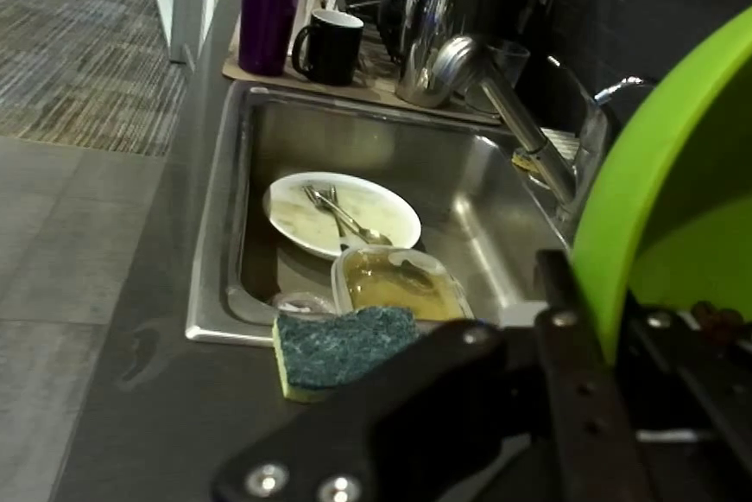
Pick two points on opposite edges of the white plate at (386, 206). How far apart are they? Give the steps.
Physical size: about 21.3 cm
Opposite edges: (268, 215), (417, 215)
Apparent size = 417 - 268 = 149 px
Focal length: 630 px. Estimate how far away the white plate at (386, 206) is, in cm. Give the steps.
Distance = focal length * physical size / apparent size = 630 * 21.3 / 149 = 90.1 cm
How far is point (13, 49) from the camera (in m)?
2.934
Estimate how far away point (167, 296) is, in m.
0.480
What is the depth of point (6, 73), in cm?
269.6
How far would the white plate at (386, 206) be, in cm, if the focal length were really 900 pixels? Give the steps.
Distance = focal length * physical size / apparent size = 900 * 21.3 / 149 = 128.7 cm
